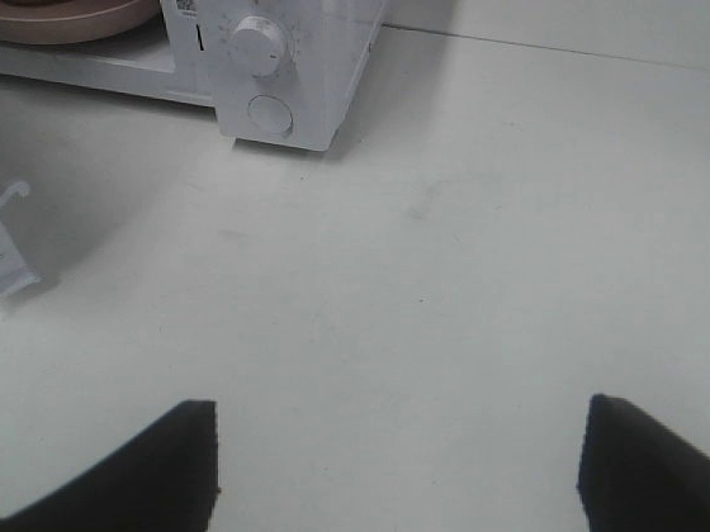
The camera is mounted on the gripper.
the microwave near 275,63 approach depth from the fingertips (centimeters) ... 37.8
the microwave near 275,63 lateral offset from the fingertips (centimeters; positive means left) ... 8.1
